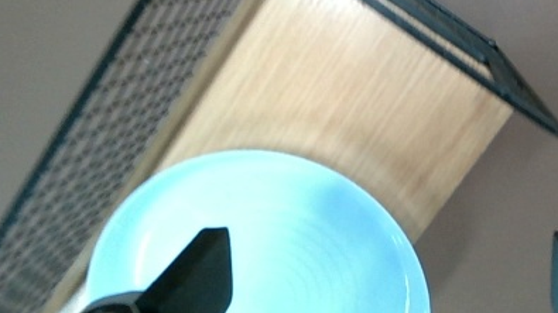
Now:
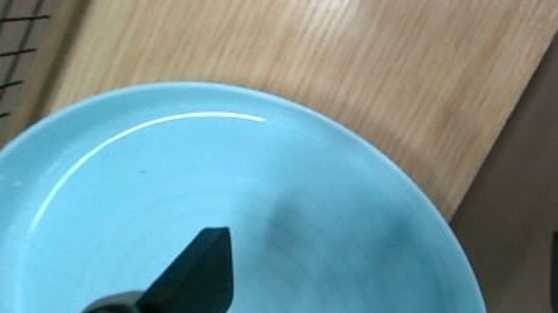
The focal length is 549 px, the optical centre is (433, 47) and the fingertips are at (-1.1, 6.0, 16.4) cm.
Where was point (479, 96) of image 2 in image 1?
[441, 172]
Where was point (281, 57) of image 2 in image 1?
[324, 134]
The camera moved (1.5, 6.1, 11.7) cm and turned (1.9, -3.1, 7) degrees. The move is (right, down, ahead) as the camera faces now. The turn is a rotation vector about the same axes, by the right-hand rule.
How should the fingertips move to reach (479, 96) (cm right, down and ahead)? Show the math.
In image 1: (441, 172)
Lens distortion: small
Without the rotation = (441, 172) rotated by (-1.9, 3.1, -7) degrees = (487, 188)
Parallax in y = 188 − 96 = 92 px
Pixels from centre = 188 − 47 = 141 px
Depth = (focal length × move down − pixels from centre × move ahead) ÷ parallax = (549 × 6.1 − 141 × 11.7) ÷ 92 = (3348.9 − 1649.7) ÷ 92 = 1699.2 ÷ 92 = 18.5 cm
Right of the camera = (x − centre x) × depth ÷ focal length = (479 − 433) × 18.5 ÷ 549 = 1.6 cm
Down from the camera = (y − centre y) × depth ÷ focal length = (96 − 47) × 18.5 ÷ 549 = 1.7 cm
Offset = (right, down, depth) − fingertips = (1.6, 1.7, 18.5) − (-1.1, 6.0, 16.4) = (2.7, -4.3, 2.1) cm
Would closing now pinch that exact spot? no
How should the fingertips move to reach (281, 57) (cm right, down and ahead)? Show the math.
In image 1: (324, 134)
Lens distortion: small
Without the rotation = (324, 134) rotated by (-1.9, 3.1, -7) degrees = (366, 163)
Parallax in y = 163 − 57 = 106 px
Pixels from centre = 163 − 47 = 116 px
Depth = (focal length × move down − pixels from centre × move ahead) ÷ parallax = (549 × 6.1 − 116 × 11.7) ÷ 106 = (3348.9 − 1357.2) ÷ 106 = 1991.7 ÷ 106 = 18.8 cm
Right of the camera = (x − centre x) × depth ÷ focal length = (281 − 433) × 18.8 ÷ 549 = -5.2 cm
Down from the camera = (y − centre y) × depth ÷ focal length = (57 − 47) × 18.8 ÷ 549 = 0.3 cm
Offset = (right, down, depth) − fingertips = (-5.2, 0.3, 18.8) − (-1.1, 6.0, 16.4) = (-4.1, -5.7, 2.4) cm
Would closing now pinch that exact spot? no
